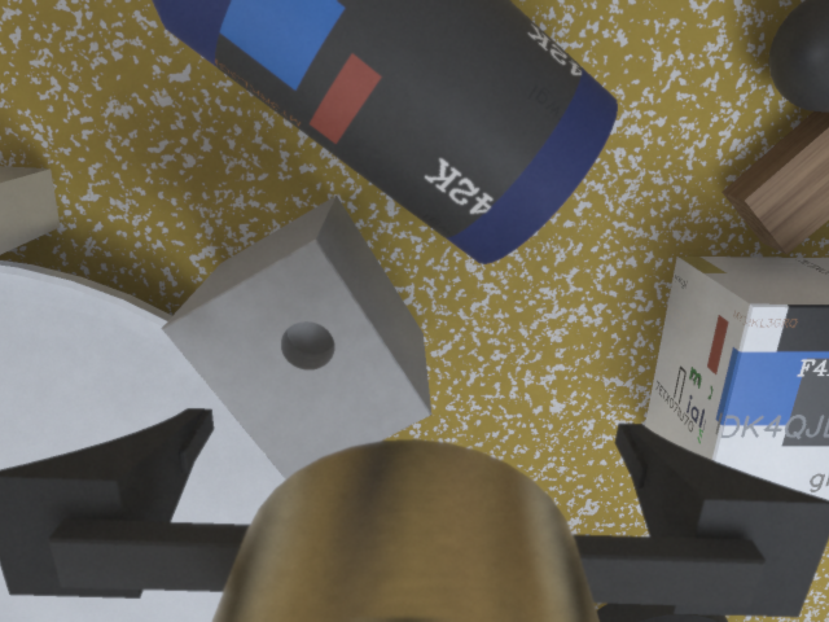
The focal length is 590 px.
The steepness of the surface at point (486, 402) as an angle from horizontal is 0 deg.
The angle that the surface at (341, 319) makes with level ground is 0 deg.
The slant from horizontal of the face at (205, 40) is 55 deg.
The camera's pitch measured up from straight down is 22 deg.
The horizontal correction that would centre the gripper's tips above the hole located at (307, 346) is 3 centimeters.
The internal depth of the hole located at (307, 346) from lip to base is 1 centimeter.
